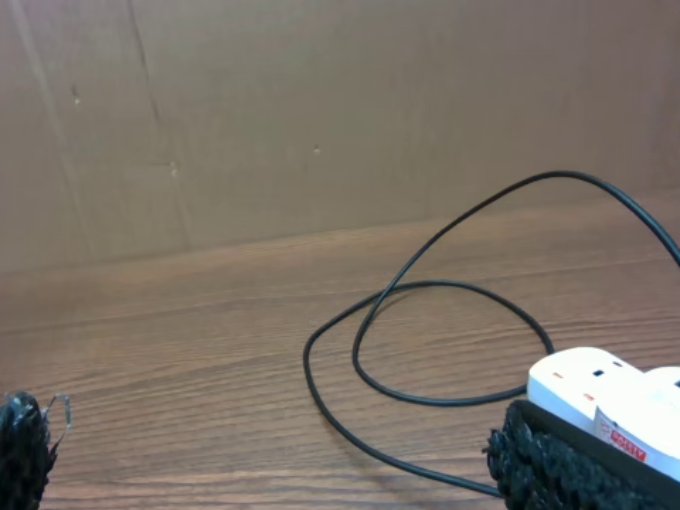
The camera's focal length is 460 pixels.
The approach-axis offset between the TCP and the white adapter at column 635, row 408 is 11.6 centimetres.
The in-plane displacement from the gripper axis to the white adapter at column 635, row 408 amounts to 18.8 centimetres to the right and 10.5 centimetres down.
